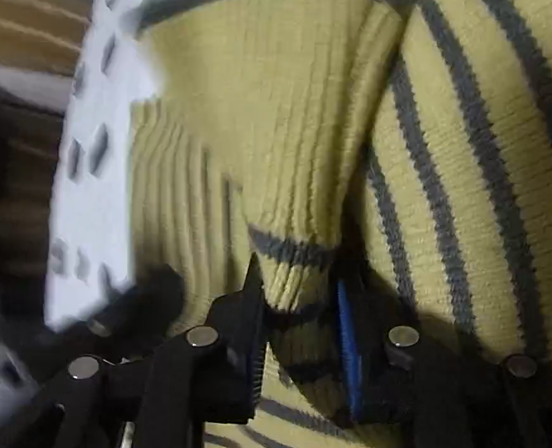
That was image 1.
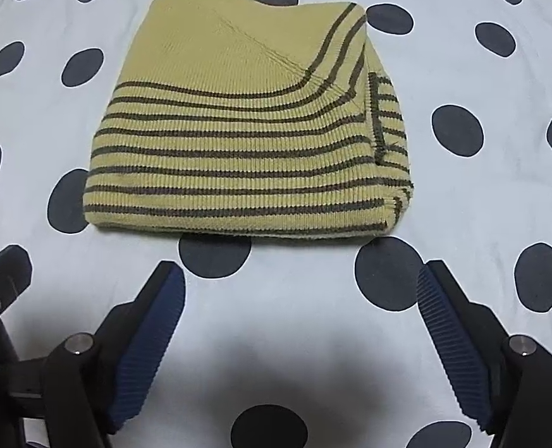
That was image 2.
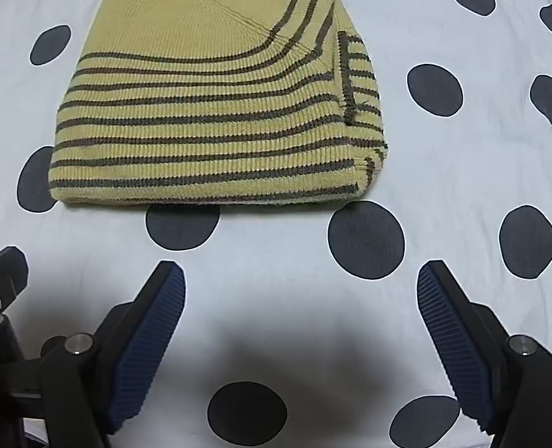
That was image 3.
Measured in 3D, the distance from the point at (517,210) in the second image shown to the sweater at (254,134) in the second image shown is 25 centimetres.
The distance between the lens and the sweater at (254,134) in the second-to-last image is 30 centimetres.
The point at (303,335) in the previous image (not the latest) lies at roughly 28 centimetres from the camera.
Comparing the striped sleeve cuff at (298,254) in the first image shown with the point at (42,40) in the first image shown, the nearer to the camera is the striped sleeve cuff at (298,254) in the first image shown.
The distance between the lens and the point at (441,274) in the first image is 10 centimetres.
